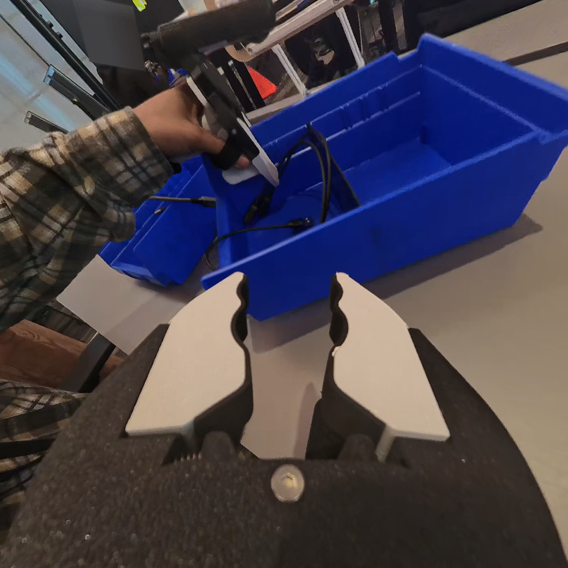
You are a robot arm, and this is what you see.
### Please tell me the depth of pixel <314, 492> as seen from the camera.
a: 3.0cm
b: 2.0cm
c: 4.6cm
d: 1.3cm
c: 4.6cm

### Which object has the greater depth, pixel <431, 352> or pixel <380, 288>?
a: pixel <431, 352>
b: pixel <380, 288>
b: pixel <380, 288>

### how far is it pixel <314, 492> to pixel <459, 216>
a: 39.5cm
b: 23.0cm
b: 23.0cm

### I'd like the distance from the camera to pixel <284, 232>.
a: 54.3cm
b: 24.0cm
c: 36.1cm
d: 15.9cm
c: 36.1cm

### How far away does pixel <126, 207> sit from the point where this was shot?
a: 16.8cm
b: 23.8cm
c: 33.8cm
c: 33.8cm

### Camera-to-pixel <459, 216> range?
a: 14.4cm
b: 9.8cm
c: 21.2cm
c: 21.2cm

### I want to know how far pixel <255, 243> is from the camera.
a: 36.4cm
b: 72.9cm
a: 36.4cm

